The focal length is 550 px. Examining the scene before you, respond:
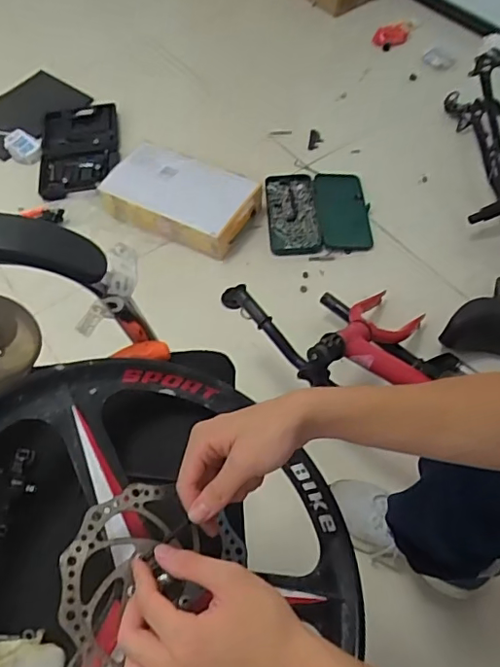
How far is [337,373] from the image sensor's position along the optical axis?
935mm

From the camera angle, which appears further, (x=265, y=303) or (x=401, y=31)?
(x=401, y=31)

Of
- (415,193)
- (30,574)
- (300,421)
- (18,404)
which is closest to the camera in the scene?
(300,421)

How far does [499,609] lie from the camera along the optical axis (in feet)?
2.821

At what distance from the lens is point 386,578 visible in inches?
35.09

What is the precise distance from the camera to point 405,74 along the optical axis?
168.5 centimetres

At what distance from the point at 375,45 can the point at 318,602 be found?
175.6 cm

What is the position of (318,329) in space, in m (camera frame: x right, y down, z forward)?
(0.147, -0.009, 1.175)

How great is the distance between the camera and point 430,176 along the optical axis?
4.694 feet

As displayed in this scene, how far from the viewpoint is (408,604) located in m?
0.874

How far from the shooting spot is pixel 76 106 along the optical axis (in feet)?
5.154

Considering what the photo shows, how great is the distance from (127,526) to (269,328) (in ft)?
1.834

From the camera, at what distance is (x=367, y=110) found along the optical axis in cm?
158.5

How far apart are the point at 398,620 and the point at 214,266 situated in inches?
31.64

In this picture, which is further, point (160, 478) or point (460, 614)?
point (460, 614)

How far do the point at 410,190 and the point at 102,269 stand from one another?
1113mm

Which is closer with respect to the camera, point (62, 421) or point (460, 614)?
point (62, 421)

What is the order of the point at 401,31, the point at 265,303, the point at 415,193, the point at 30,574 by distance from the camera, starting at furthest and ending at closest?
1. the point at 401,31
2. the point at 415,193
3. the point at 265,303
4. the point at 30,574

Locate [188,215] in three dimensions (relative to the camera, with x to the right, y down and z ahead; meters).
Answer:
(-0.167, -0.318, 1.480)

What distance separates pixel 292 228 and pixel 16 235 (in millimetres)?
927

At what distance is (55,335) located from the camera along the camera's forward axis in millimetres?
1138

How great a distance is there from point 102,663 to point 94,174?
1.296m

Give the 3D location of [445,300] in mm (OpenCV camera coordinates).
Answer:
(417, -69, 1183)
